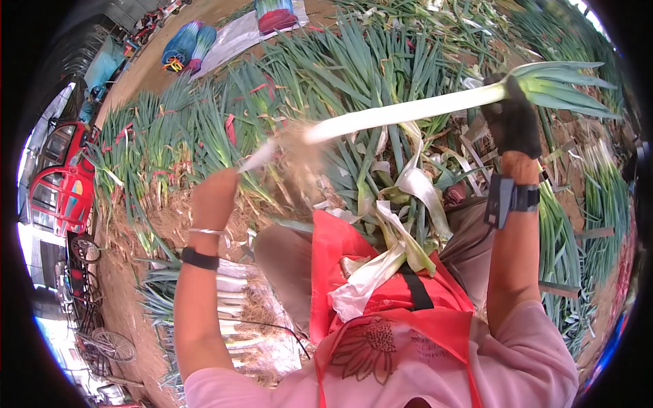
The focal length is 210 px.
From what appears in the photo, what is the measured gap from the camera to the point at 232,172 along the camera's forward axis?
0.32 meters

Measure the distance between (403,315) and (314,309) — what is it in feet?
0.72

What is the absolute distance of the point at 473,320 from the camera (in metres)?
0.23

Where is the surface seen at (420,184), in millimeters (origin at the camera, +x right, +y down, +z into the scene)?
(267, -36, 596)

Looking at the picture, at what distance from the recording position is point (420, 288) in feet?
1.18

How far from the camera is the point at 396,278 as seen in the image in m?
0.43

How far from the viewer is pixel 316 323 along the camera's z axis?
0.37 metres

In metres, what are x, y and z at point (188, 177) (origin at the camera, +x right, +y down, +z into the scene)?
(-0.736, -0.096, 0.877)

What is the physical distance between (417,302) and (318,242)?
0.23 metres

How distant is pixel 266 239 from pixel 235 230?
0.57 m

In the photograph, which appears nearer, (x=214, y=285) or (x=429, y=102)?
(x=429, y=102)

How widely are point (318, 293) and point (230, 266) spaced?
29.04 inches

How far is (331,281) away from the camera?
42.9cm

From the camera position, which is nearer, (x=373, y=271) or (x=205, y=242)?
(x=205, y=242)

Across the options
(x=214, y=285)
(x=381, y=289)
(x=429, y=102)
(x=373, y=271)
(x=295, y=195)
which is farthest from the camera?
(x=295, y=195)

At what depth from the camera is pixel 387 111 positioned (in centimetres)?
23.6

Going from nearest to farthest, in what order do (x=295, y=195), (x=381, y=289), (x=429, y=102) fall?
(x=429, y=102)
(x=381, y=289)
(x=295, y=195)

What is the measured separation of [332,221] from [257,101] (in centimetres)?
79.6

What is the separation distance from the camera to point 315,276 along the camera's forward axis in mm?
384

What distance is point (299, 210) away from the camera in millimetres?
847

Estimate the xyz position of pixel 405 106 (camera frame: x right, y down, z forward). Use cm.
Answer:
(8.8, -11.0, 22.9)

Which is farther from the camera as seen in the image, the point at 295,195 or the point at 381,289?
the point at 295,195

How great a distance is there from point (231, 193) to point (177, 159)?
0.92m
